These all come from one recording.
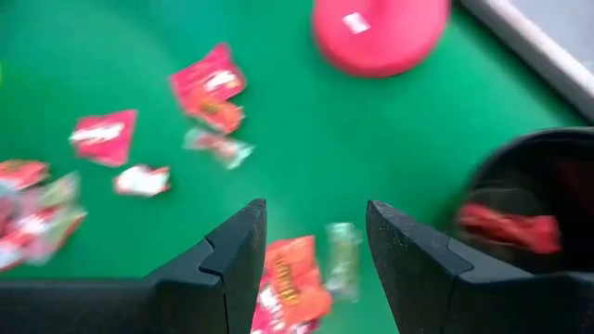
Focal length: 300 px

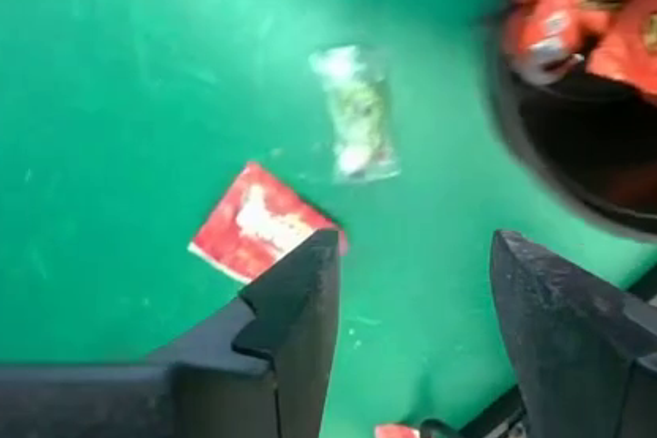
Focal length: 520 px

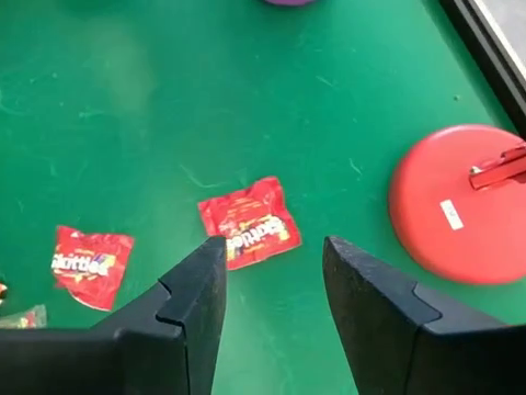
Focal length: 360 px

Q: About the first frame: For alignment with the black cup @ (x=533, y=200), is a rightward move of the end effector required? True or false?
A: True.
